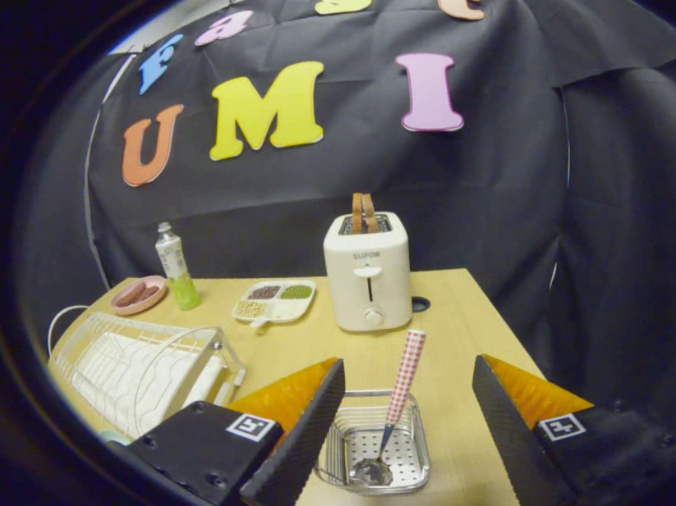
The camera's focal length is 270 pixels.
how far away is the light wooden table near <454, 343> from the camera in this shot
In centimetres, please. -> Roughly 34.1 centimetres.
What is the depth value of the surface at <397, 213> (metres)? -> Roughly 0.664 metres.
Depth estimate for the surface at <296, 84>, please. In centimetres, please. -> Roughly 58.4 centimetres.
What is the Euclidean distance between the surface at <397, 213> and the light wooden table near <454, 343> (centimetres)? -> Roughly 42.2 centimetres.
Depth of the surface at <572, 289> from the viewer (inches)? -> Roughly 20.2 inches.
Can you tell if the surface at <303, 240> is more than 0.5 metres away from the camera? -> Yes.
